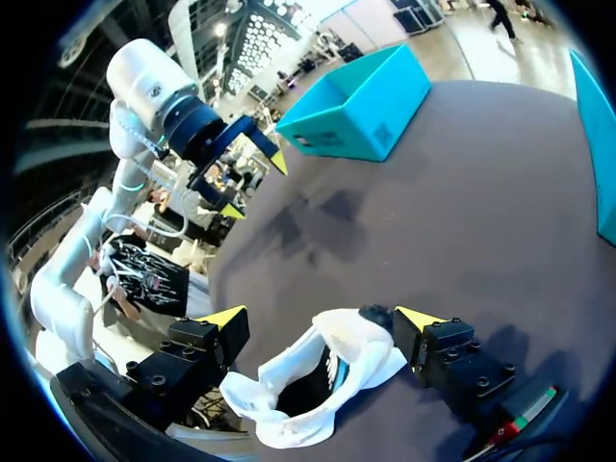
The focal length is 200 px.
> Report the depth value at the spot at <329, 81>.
roughly 0.56 meters
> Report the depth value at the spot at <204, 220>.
roughly 2.76 meters
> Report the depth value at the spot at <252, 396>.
roughly 0.17 meters
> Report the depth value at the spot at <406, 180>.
roughly 0.31 meters
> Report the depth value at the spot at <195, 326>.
roughly 0.07 meters
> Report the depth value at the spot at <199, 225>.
roughly 2.81 meters
